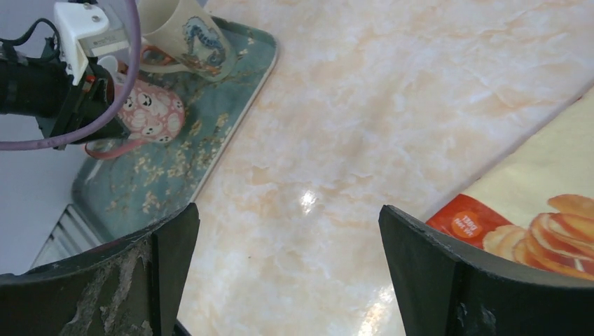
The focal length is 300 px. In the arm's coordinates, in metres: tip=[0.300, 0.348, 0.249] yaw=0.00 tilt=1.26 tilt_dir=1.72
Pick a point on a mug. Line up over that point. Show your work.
Mug: at (182, 33)
Spot straight below the gripper: (376, 252)
Gap right in the picture ≈ -0.211 m
Gap up in the picture ≈ 0.285 m
Picture right, in the arm's axes = (cos(yaw), sin(yaw)) = (cos(0.00), sin(0.00)) = (1.000, 0.000)
Picture up, in the arm's axes = (-sin(yaw), cos(yaw)) = (0.000, 1.000)
Move = gap right * picture right + gap up * picture up = -0.211 * (1.000, 0.000) + 0.285 * (0.000, 1.000) = (-0.211, 0.285) m
Target = tip + move = (0.300, 0.348) + (-0.211, 0.285) = (0.089, 0.633) m
Distance to move = sqrt((-0.211)^2 + 0.285^2) = 0.355 m
Lined up to begin with (within 0.02 m)? 0.355 >= 0.02, so no
